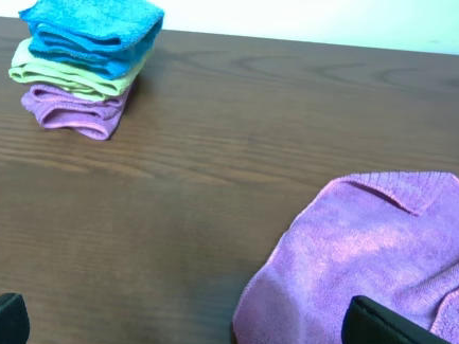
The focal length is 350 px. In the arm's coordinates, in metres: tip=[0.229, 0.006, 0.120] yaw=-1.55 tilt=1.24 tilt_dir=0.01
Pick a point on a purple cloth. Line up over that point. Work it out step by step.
Purple cloth: at (64, 111)
Where the gripper would land: below the picture
Offset right in the picture ~ -0.118 m
Offset up in the picture ~ 0.261 m
Picture right, in the arm's axes = (cos(yaw), sin(yaw)) = (cos(-1.55), sin(-1.55)) = (0.021, -1.000)
Picture up, in the arm's axes = (-sin(yaw), cos(yaw)) = (1.000, 0.021)
Move = offset right * picture right + offset up * picture up = -0.118 * (0.021, -1.000) + 0.261 * (1.000, 0.021) = (0.259, 0.123) m
Goal = tip + move = (0.229, 0.006) + (0.259, 0.123) = (0.488, 0.129) m
Distance to move = sqrt(0.259**2 + 0.123**2) = 0.287 m
Lined up before the move (within 0.02 m)? 0.287 >= 0.02, so no
